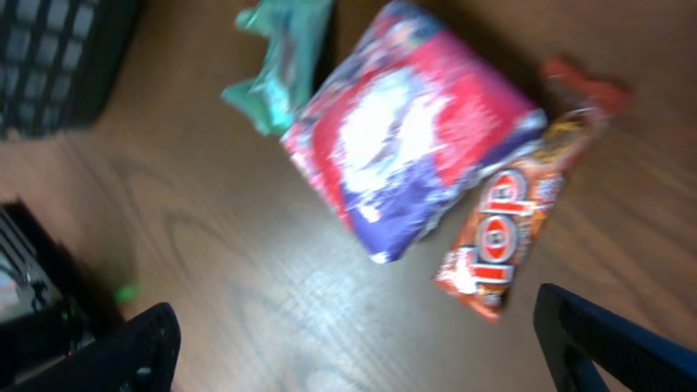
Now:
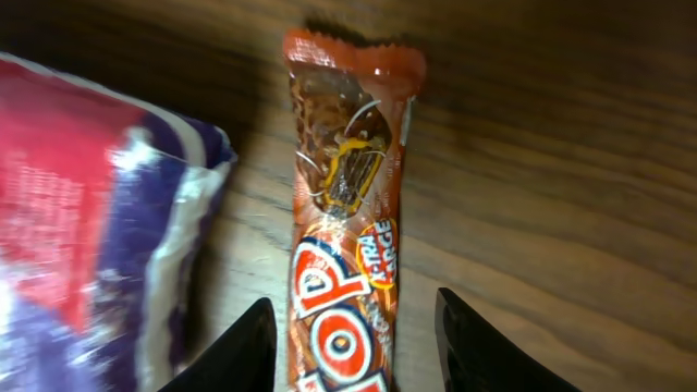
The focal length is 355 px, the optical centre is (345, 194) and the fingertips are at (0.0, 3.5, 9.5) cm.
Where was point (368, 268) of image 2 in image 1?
[536, 199]
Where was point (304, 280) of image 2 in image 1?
[499, 190]
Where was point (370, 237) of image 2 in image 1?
[547, 181]
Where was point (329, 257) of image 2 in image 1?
[519, 183]
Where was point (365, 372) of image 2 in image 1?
[502, 261]
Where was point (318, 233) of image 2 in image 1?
[522, 167]
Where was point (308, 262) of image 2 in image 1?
[507, 181]
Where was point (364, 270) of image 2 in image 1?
[534, 199]
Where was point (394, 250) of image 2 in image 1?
[556, 195]
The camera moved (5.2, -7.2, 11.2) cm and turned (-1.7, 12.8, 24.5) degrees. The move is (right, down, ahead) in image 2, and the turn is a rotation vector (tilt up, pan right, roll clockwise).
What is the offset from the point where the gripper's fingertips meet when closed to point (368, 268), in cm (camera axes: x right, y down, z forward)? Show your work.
In image 1: (536, 199)
Lens distortion: small
Corrected for the turn = (536, 199) rotated by (1.7, -12.8, -24.5) degrees = (430, 131)
Parallax in y = 131 - 268 = -137 px
Pixels from centre = 131 - 194 = -63 px
Depth = (focal length * move down - pixels from centre * move ahead) / parallax = (355 * (-7.2) - (-63) * 11.2) / (-137) = (-2556 - (-705.6)) / (-137) = -1850.4 / (-137) = 13.5 cm
Right of the camera = (x - centre x) * depth / focal length = (368 - 345) * 13.5 / 355 = 0.9 cm
Down from the camera = (y - centre y) * depth / focal length = (268 - 194) * 13.5 / 355 = 2.8 cm
From the fingertips = (right, down, depth) - fingertips = (0.9, 2.8, 13.5) - (0.0, 3.5, 9.5) = (0.9, -0.7, 4.0) cm
Between the fingers? no
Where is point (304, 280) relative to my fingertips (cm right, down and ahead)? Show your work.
In image 1: (499, 190)
Lens distortion: small
Corrected for the turn = (499, 190) rotated by (1.7, -12.8, -24.5) degrees = (398, 137)
Parallax in y = 137 - 280 = -143 px
Pixels from centre = 137 - 194 = -57 px
Depth = (focal length * move down - pixels from centre * move ahead) / parallax = (355 * (-7.2) - (-57) * 11.2) / (-143) = (-2556 - (-638.4)) / (-143) = -1917.6 / (-143) = 13.4 cm
Right of the camera = (x - centre x) * depth / focal length = (304 - 345) * 13.4 / 355 = -1.5 cm
Down from the camera = (y - centre y) * depth / focal length = (280 - 194) * 13.4 / 355 = 3.2 cm
From the fingertips = (right, down, depth) - fingertips = (-1.5, 3.2, 13.4) - (0.0, 3.5, 9.5) = (-1.5, -0.3, 3.9) cm
Between the fingers? no
